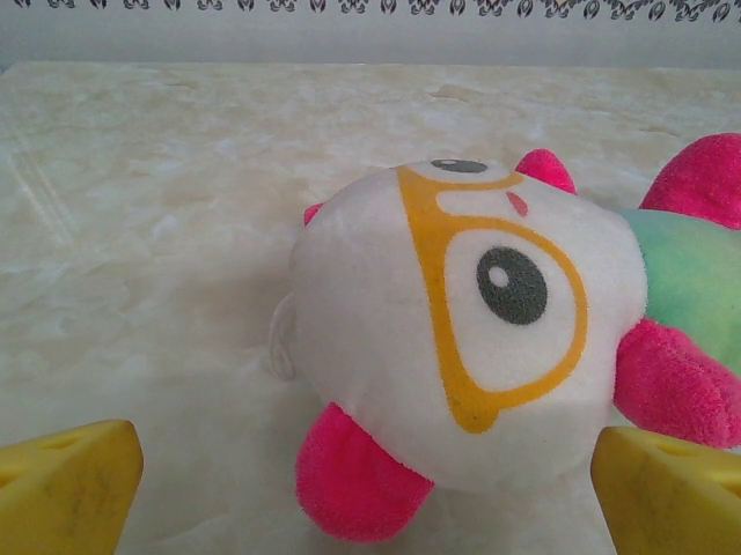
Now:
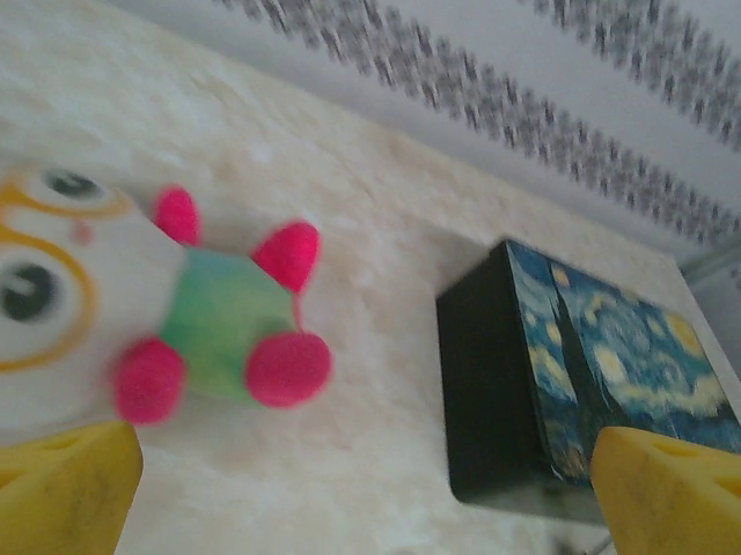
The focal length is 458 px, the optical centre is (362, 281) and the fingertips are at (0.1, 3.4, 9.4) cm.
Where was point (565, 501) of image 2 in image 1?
out of view
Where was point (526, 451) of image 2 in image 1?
out of view
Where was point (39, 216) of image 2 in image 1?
[467, 195]
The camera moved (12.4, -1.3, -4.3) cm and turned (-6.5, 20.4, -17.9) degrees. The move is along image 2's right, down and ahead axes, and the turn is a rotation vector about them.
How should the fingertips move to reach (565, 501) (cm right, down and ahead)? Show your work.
Match in image 1: out of view, so can't triangulate
Depth by eye ≈ 27.9 cm
Right of the camera ≈ 12.5 cm
Down from the camera ≈ 13.6 cm
From the fingertips = (right, down, depth) − fingertips = (12.5, 13.6, 27.9) − (0.1, 3.4, 9.4) = (12.4, 10.2, 18.5) cm
Would the fingertips close on that exact spot? no
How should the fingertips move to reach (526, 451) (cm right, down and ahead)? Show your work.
Match in image 1: out of view, so can't triangulate
Depth by eye ≈ 25.5 cm
Right of the camera ≈ 9.2 cm
Down from the camera ≈ 9.6 cm
From the fingertips = (right, down, depth) − fingertips = (9.2, 9.6, 25.5) − (0.1, 3.4, 9.4) = (9.1, 6.2, 16.1) cm
Would the fingertips close on that exact spot? no
